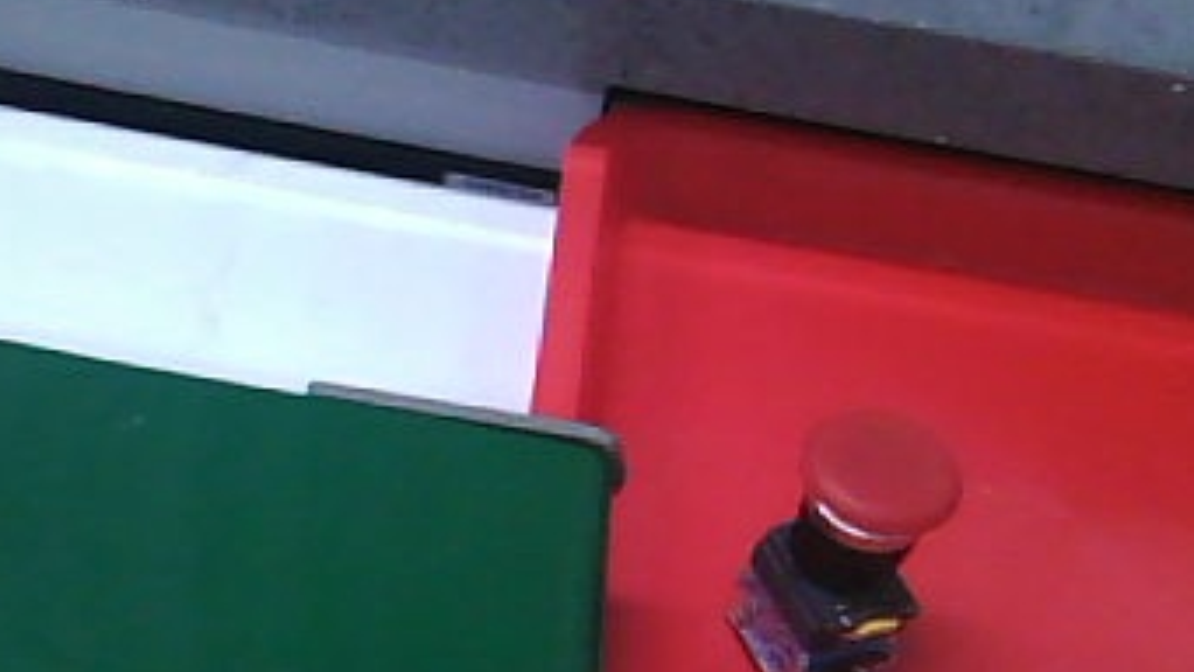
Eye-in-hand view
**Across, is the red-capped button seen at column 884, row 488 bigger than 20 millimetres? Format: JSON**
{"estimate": true}

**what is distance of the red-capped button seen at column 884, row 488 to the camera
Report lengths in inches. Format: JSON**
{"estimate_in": 16.1}

